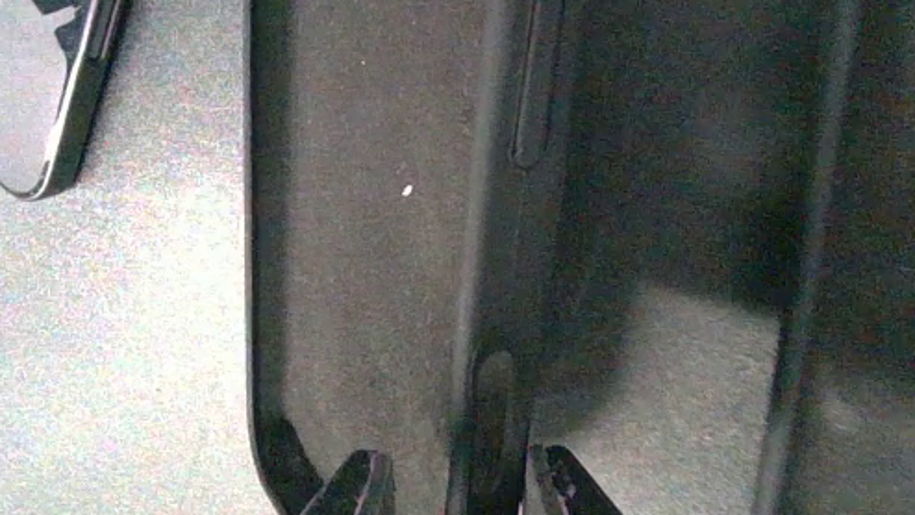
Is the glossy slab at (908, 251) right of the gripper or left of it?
right
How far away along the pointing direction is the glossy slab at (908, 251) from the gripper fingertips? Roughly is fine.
0.02 meters
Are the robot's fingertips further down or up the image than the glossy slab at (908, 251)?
down
